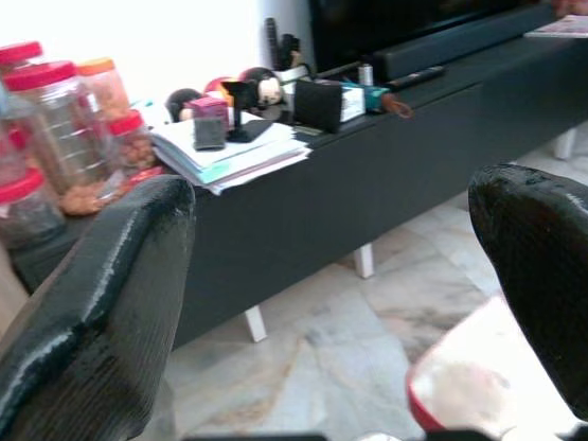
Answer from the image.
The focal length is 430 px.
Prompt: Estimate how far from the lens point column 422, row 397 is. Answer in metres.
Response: 0.204

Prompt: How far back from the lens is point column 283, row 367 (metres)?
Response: 1.123

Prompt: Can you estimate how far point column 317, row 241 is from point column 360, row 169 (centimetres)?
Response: 19.3

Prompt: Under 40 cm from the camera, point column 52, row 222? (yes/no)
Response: No

